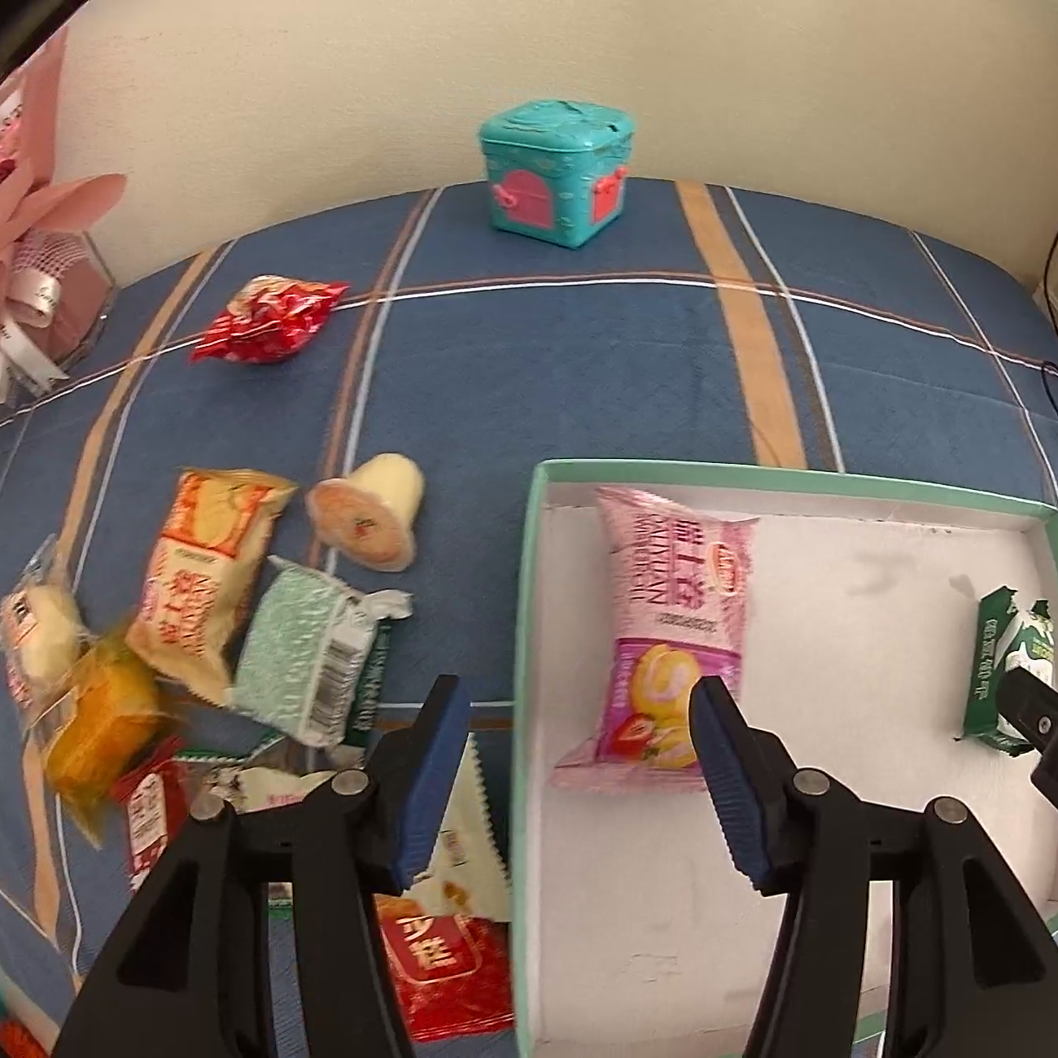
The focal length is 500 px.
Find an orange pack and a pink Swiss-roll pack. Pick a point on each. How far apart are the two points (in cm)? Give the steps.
Orange pack: pixel (203, 561), depth ≈ 16.2 cm
Pink Swiss-roll pack: pixel (671, 618), depth ≈ 14.9 cm
Offset across the image ≈ 18.1 cm
Depth offset = 16.2 - 14.9 = 1.3 cm
Straight-line distance = √(offset across the image² + depth offset²) = √(18.1² + 1.3²) = 18.1 cm
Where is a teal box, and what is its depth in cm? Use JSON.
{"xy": [557, 181], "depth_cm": 22.5}
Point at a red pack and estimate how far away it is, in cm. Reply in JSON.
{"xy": [448, 969], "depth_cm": 13.0}
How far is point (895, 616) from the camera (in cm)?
18.6
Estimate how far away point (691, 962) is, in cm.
13.6
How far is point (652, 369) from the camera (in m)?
0.229
